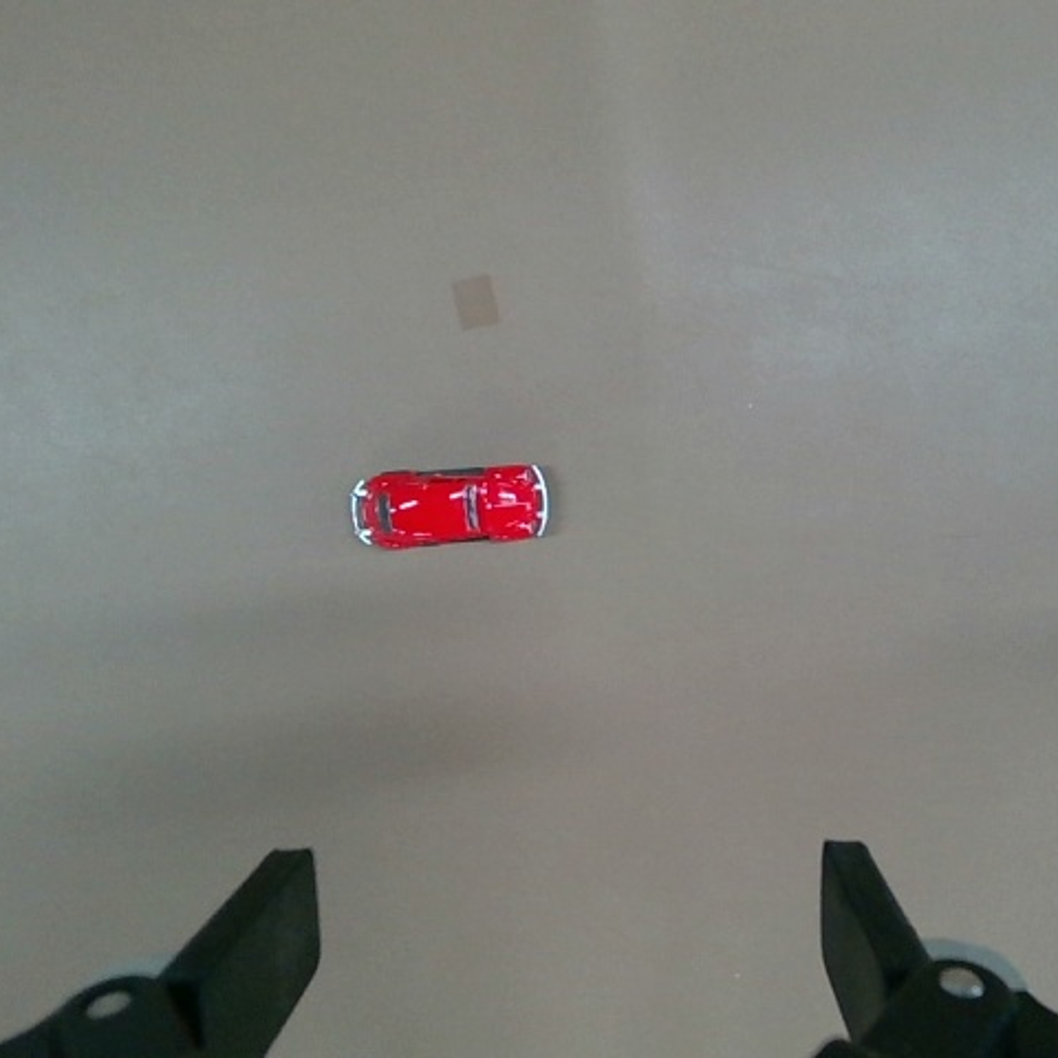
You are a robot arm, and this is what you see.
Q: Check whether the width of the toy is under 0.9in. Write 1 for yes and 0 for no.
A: 0
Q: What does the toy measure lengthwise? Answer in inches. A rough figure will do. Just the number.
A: 5
